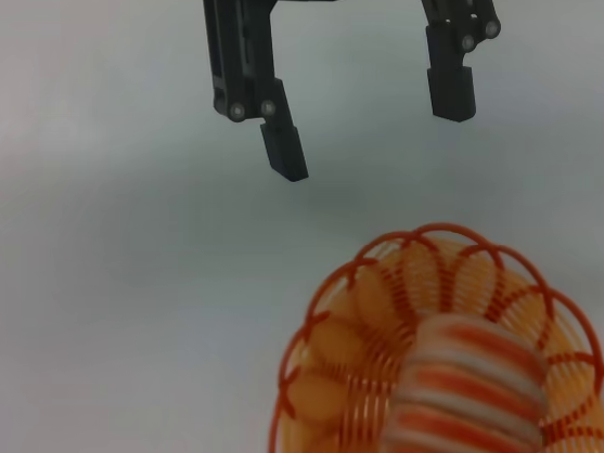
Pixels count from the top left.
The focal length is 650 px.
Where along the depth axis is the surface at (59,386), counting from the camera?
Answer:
Roughly 30.0 centimetres from the viewpoint.
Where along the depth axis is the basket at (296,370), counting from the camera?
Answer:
Roughly 30.0 centimetres from the viewpoint.
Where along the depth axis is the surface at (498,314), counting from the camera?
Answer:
Roughly 30.5 centimetres from the viewpoint.
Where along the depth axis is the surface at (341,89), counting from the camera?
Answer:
Roughly 35.6 centimetres from the viewpoint.
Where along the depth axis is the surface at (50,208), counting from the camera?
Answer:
Roughly 32.9 centimetres from the viewpoint.
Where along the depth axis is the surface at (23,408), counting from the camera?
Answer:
Roughly 29.6 centimetres from the viewpoint.
